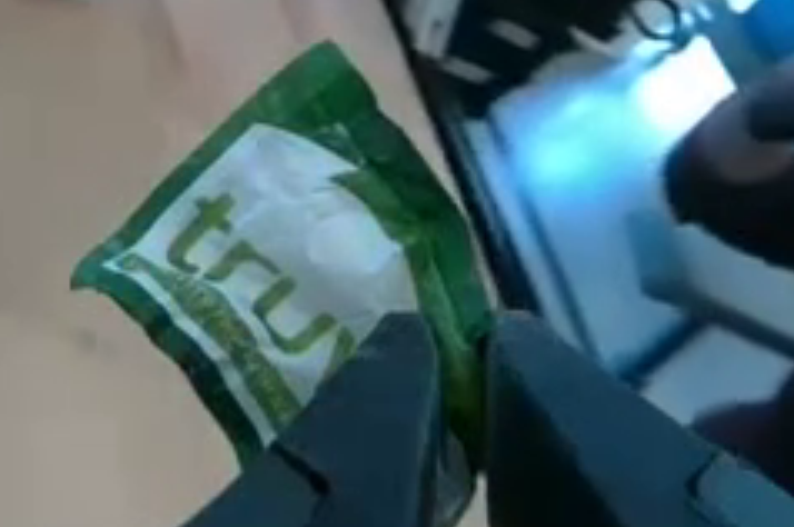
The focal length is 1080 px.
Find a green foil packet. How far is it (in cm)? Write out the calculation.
Position in the image: (285, 271)
Endpoints: (224, 432), (459, 210)
Size in pixels = √((459 - 224)² + (432 - 210)²) = 323 px
Actual size ≈ 3.3 cm
Distance = focal length × actual size / size in pixels = 1080 × 3.3 / 323 = 11.0 cm
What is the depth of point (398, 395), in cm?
8.4
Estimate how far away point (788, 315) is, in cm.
106.1
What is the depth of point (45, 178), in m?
0.349
